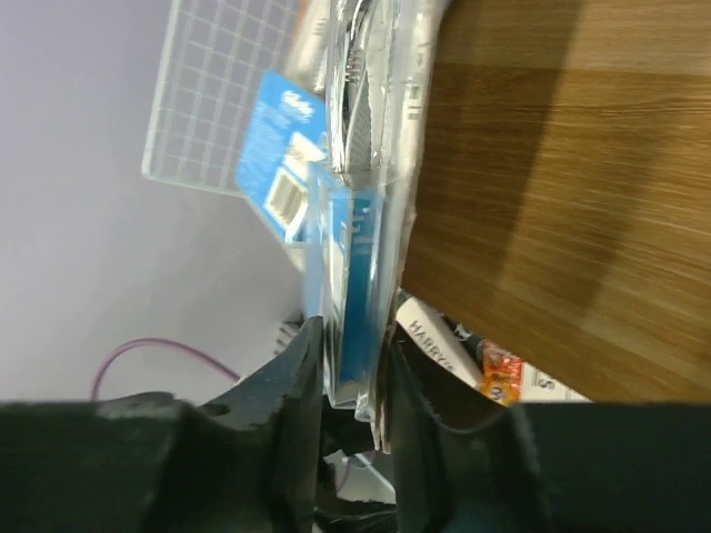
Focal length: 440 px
The depth of the spot at pixel (534, 260) is 14.4 centimeters.
Comparing the spot at pixel (37, 446) with the spot at pixel (44, 143), the object at greater depth is the spot at pixel (44, 143).
In camera coordinates, the spot at pixel (169, 191) has a depth of 74.8 centimeters.
